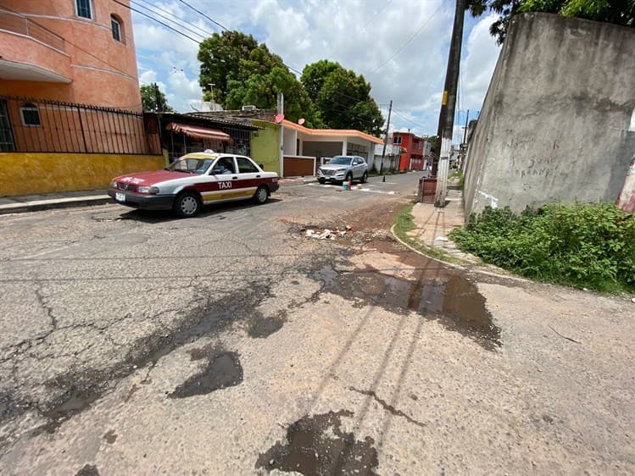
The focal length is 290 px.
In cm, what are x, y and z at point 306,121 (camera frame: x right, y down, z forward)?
(-105, -1117, 2762)

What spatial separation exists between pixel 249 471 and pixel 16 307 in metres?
3.09

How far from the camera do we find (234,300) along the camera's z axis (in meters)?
3.34

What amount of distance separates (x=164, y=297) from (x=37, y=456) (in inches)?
70.9

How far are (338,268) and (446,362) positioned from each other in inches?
88.1

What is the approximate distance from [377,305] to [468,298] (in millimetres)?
1275

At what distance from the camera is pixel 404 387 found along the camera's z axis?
7.21 feet

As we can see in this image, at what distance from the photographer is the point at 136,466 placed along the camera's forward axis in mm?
1567

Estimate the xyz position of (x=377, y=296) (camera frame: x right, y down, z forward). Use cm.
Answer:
(76, 73, 364)

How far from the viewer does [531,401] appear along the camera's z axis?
2108 millimetres

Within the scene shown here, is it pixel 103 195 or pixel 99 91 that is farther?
pixel 99 91

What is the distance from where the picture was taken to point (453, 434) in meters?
1.83

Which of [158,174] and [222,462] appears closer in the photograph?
[222,462]

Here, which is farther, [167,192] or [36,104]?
[36,104]

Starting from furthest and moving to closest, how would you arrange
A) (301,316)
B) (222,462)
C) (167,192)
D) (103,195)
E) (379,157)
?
(379,157)
(103,195)
(167,192)
(301,316)
(222,462)

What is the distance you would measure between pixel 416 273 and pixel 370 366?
2.37 metres

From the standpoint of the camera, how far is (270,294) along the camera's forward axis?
3536mm

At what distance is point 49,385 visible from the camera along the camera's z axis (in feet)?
6.75

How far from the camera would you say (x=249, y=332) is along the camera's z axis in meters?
2.77

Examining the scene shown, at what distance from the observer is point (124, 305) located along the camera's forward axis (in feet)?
10.2

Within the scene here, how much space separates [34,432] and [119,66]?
14.6 meters

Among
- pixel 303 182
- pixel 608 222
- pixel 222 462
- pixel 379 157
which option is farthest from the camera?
pixel 379 157

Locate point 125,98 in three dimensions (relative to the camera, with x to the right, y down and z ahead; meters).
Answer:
(-8.15, -5.94, 12.30)
